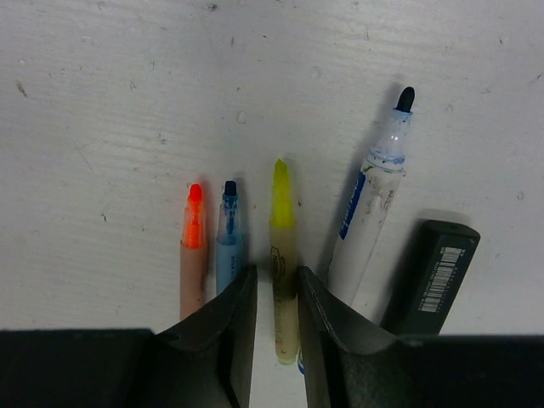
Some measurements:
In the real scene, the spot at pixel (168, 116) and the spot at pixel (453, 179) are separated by 11 centimetres, point to point.
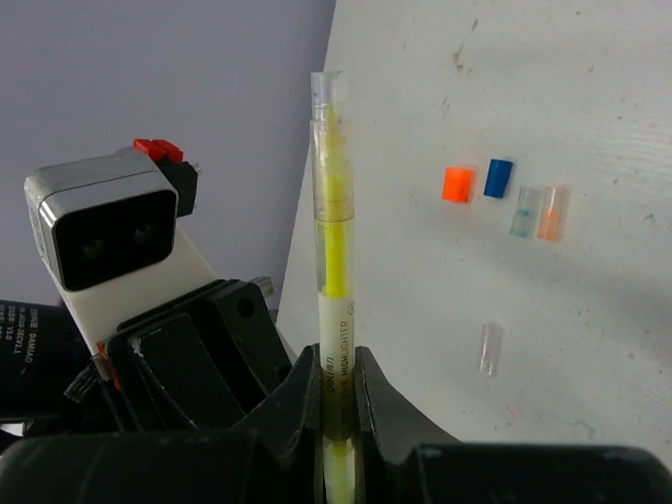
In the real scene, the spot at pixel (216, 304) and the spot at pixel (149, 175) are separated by 5 centimetres, point to point.
